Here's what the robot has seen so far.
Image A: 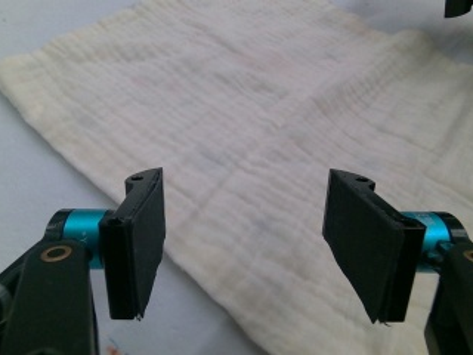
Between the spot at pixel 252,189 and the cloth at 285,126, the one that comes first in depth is the spot at pixel 252,189.
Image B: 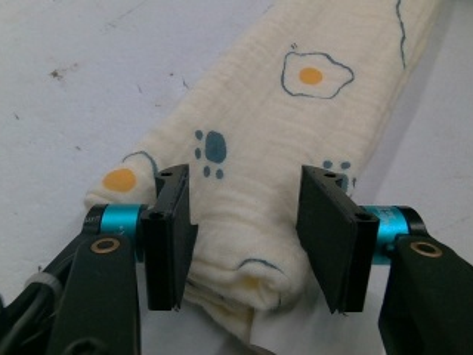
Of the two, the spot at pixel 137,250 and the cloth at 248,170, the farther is the cloth at 248,170.
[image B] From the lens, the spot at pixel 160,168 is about 10.4 centimeters away.
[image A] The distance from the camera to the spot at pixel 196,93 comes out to 21.0 centimeters.
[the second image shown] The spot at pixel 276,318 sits 8.5 centimeters from the camera.
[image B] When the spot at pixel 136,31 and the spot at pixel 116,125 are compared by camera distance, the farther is the spot at pixel 136,31.
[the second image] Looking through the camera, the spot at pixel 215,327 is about 9.9 centimeters away.
